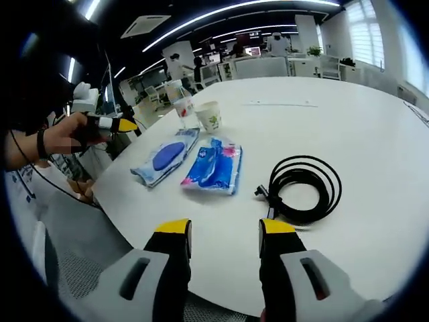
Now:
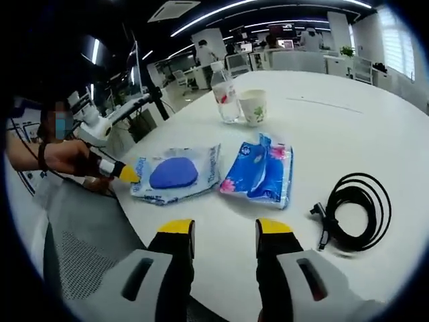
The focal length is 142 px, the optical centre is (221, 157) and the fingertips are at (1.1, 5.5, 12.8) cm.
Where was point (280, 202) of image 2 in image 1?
[229, 189]
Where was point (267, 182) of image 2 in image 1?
[218, 175]
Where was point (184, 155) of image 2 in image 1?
[153, 164]
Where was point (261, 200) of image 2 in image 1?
[211, 188]
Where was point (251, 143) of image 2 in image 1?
[207, 147]
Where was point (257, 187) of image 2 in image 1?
[207, 178]
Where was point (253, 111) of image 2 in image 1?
[208, 120]
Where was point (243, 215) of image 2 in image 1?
[200, 202]
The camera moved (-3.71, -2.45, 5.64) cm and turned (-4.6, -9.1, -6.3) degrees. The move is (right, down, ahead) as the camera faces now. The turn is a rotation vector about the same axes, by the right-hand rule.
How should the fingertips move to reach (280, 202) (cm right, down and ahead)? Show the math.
Match in image 1: (229, 189)
Lens distortion: too large to triangulate
Depth ≈ 17.7 cm
Right of the camera ≈ 8.2 cm
Down from the camera ≈ 6.2 cm
From the fingertips = (right, down, depth) - fingertips = (8.2, 6.2, 17.7) - (1.1, 5.5, 12.8) = (7.1, 0.7, 4.9) cm
Would closing now pinch that exact spot? no
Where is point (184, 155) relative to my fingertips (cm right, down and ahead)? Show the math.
Match in image 1: (153, 164)
Lens distortion: small
Corrected for the turn = (153, 164) rotated by (4.6, 9.1, 6.3) degrees = (179, 147)
Parallax in y = 147 - 155 = -8 px, too small to triangulate
Depth ≈ 30.5 cm
Right of the camera ≈ -8.2 cm
Down from the camera ≈ -0.3 cm
From the fingertips = (right, down, depth) - fingertips = (-8.2, -0.3, 30.5) - (1.1, 5.5, 12.8) = (-9.3, -5.8, 17.7) cm
Would closing now pinch that exact spot? no
